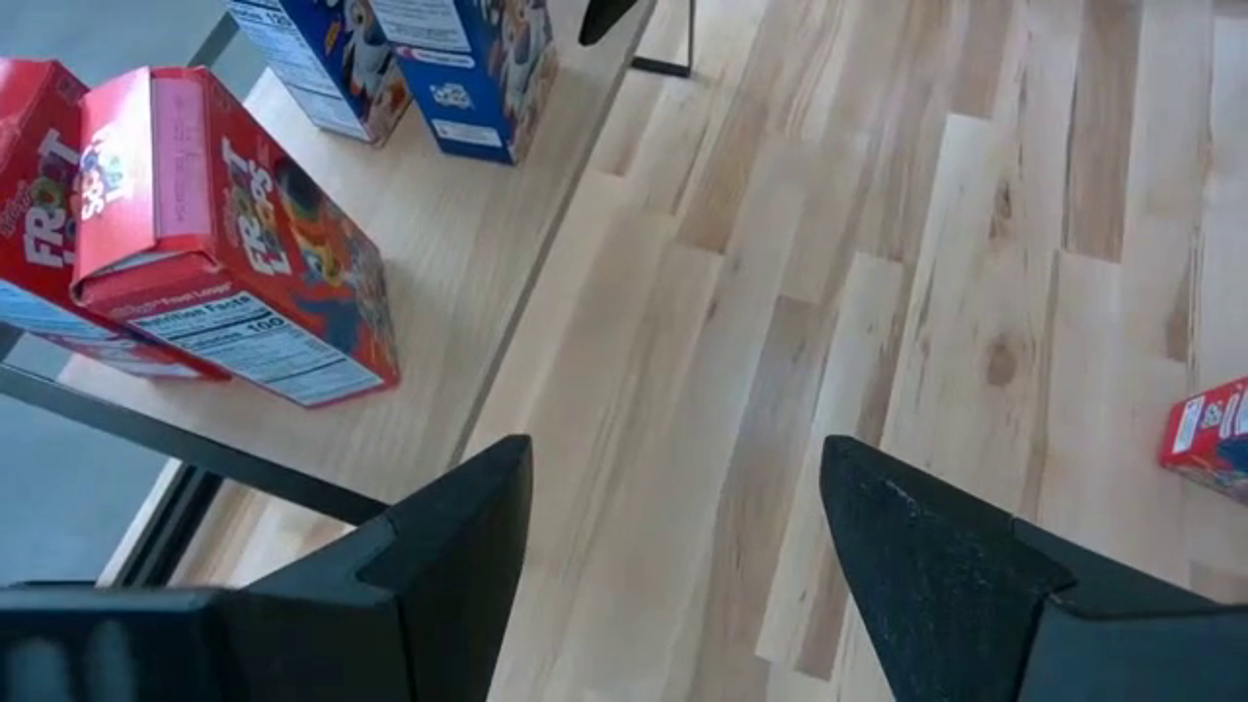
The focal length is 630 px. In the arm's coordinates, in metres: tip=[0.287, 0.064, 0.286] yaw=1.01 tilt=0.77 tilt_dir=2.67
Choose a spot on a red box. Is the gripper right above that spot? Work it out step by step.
Red box: at (223, 246)
Where the gripper would land: (690, 587)
Error right in the image ≈ -0.128 m
Error up in the image ≈ 0.072 m
Image right, in the arm's axes = (cos(yaw), sin(yaw)) = (cos(1.01), sin(1.01)) = (0.532, 0.847)
Image up, in the arm's axes = (-sin(yaw), cos(yaw)) = (-0.847, 0.532)
Move = error right × image right + error up × image up = -0.128 × (0.532, 0.847) + 0.072 × (-0.847, 0.532) = (-0.129, -0.070) m
Goal = tip + move = (0.287, 0.064) + (-0.129, -0.070) = (0.158, -0.006) m
Length of the move = √((-0.129)² + (-0.070)²) = 0.147 m
Lined up (within 0.02 m)? 0.147 ≥ 0.02, so no
